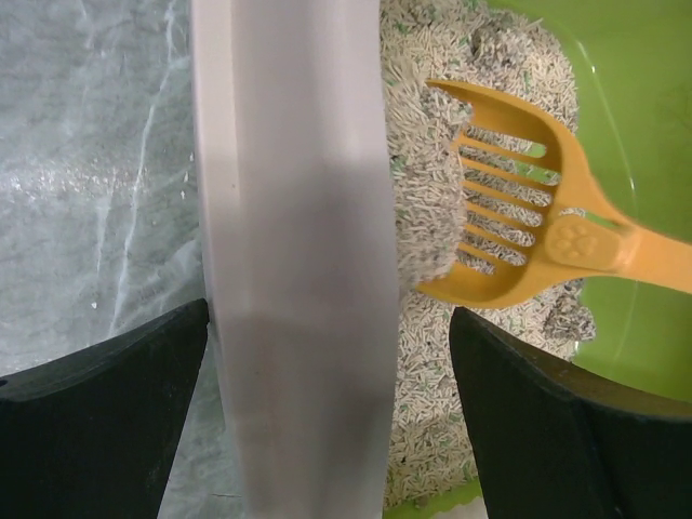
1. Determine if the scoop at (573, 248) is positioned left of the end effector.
nope
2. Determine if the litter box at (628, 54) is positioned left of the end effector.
nope
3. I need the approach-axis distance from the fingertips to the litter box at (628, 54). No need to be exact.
18 centimeters
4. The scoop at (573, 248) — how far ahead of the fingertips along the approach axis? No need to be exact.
3 centimeters
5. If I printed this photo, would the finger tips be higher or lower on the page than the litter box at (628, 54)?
lower
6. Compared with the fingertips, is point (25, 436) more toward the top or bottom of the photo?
bottom
